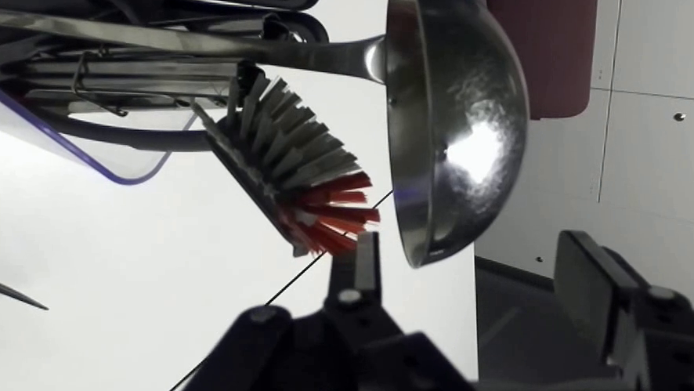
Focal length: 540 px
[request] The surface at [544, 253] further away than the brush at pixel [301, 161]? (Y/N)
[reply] Y
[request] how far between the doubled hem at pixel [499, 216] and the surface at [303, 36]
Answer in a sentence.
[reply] This photo doesn't show any doubled hem.
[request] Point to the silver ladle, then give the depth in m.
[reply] [471, 121], 0.131 m
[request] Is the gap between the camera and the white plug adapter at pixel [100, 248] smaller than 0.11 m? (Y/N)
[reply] There isn't a white plug adapter in this view.
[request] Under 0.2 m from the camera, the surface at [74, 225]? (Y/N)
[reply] N
